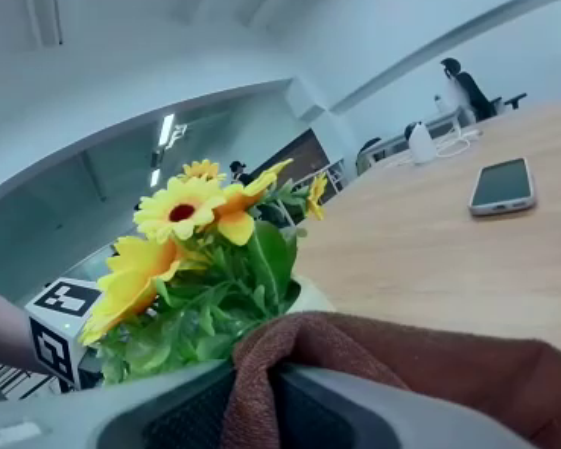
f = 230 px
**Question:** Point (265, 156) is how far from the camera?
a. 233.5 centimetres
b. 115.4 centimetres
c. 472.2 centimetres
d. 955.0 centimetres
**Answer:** c

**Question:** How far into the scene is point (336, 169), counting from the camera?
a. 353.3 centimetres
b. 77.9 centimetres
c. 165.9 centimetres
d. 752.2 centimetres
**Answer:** a

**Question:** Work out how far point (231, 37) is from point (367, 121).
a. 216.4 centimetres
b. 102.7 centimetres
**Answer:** a

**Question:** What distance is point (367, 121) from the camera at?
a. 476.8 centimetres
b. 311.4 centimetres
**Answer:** b

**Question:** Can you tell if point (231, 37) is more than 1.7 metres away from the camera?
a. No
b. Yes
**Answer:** b

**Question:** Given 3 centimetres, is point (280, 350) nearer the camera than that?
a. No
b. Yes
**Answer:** a

